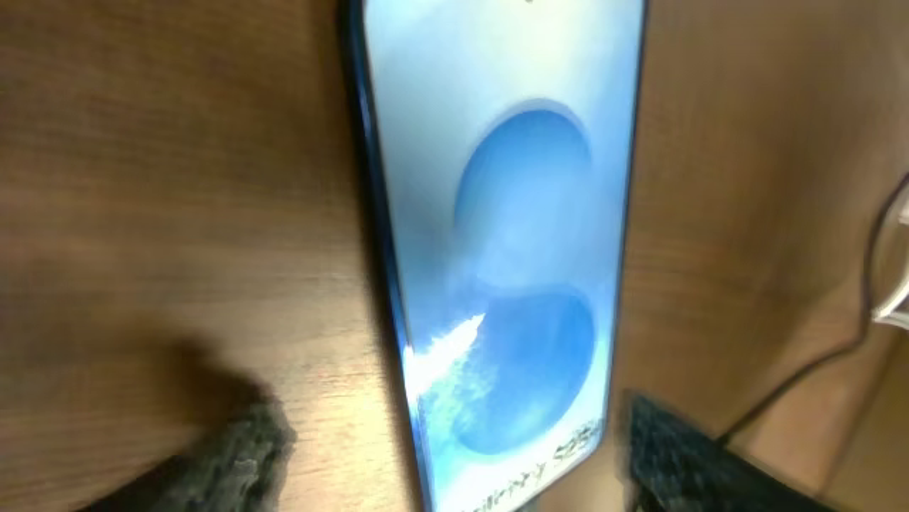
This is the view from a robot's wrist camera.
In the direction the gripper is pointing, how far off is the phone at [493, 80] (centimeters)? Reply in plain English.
In the pointing direction, the distance still to close between the jaws and the phone at [493, 80] is 3.1 centimeters.
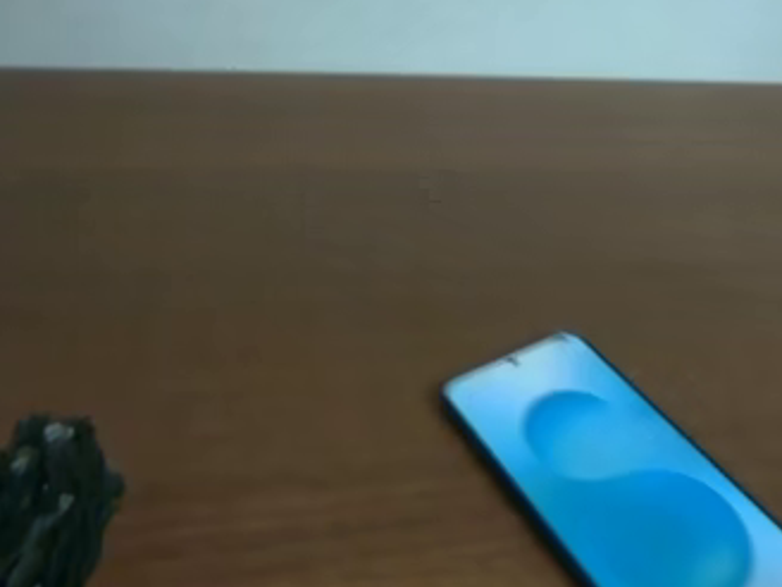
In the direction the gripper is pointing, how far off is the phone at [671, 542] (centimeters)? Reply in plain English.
In the pointing direction, the distance still to close between the jaws and the phone at [671, 542] is 11.9 centimeters.
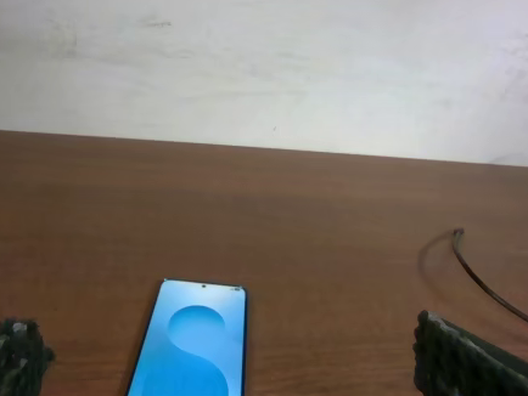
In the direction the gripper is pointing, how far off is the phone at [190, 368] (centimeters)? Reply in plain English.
In the pointing direction, the distance still to close between the jaws and the phone at [190, 368] is 12.6 centimeters.
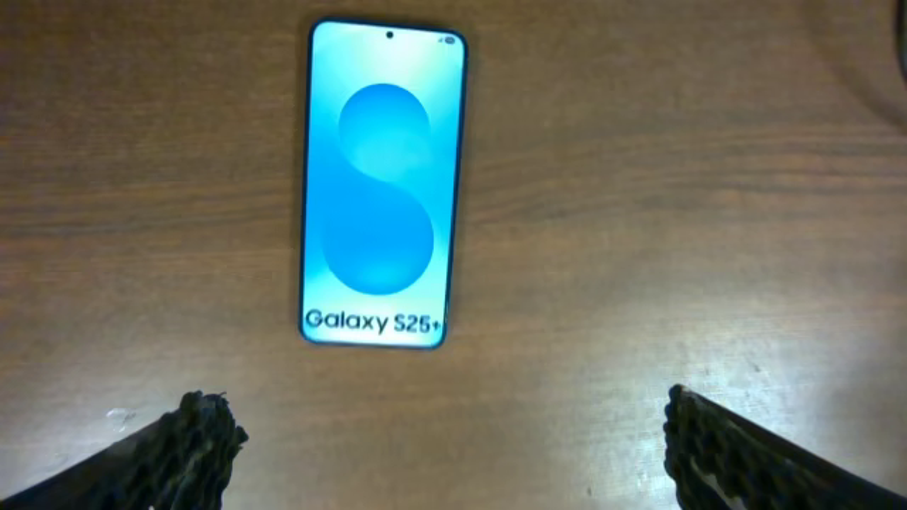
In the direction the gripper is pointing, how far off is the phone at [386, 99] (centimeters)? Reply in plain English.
In the pointing direction, the distance still to close between the jaws and the phone at [386, 99] is 16.8 centimeters.
